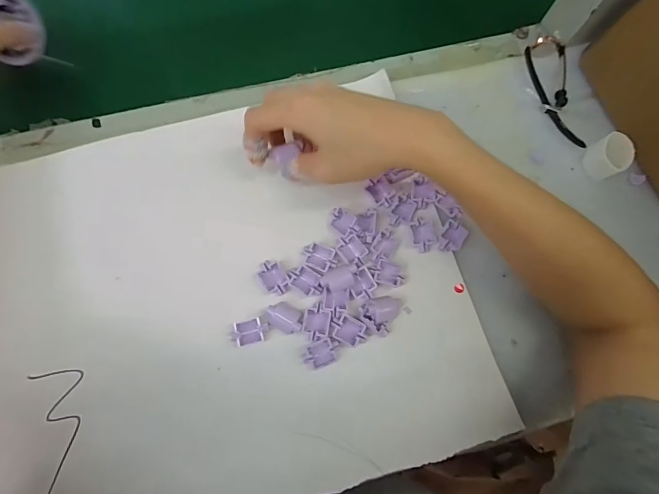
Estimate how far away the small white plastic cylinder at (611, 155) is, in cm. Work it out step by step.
Opposite edges: (585, 172), (632, 142)
Real size ≈ 4.7 cm
Apparent size = √((632 - 585)² + (172 - 142)²) = 56 px
Focal length ≈ 370 px
Distance = focal length · real size / apparent size = 370 · 4.7 / 56 = 31.1 cm
